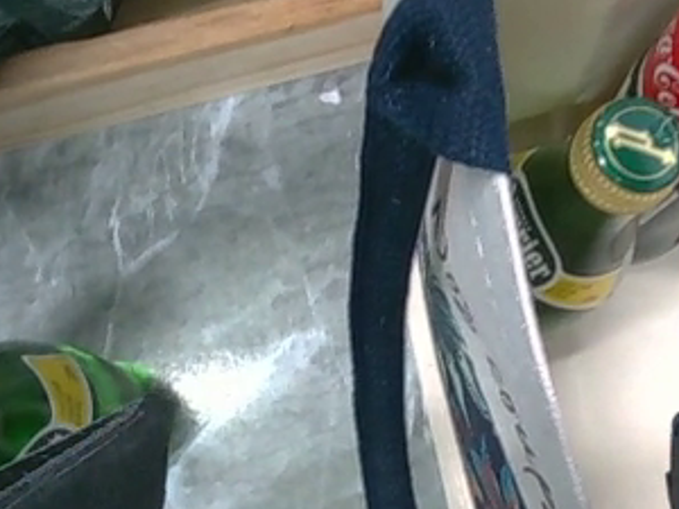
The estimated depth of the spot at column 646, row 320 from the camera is 39.2 centimeters.
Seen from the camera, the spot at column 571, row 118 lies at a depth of 35.1 centimeters.
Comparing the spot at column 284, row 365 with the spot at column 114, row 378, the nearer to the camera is the spot at column 114, row 378.
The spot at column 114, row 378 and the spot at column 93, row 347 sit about 7.6 centimeters from each other.
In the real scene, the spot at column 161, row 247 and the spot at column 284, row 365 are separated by 7.4 centimeters, point to point.
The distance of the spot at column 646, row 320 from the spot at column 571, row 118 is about 10.4 centimeters.
